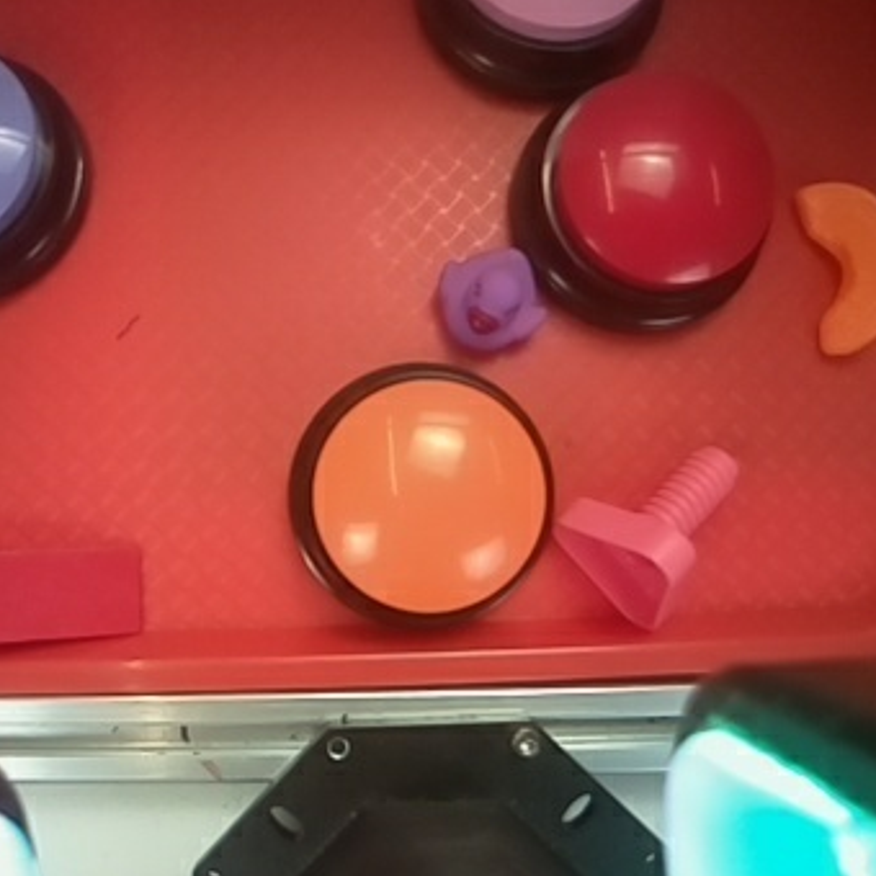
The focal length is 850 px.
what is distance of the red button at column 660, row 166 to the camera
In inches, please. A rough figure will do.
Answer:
Close to 10 inches.
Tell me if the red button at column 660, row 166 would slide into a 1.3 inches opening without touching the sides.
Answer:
No.
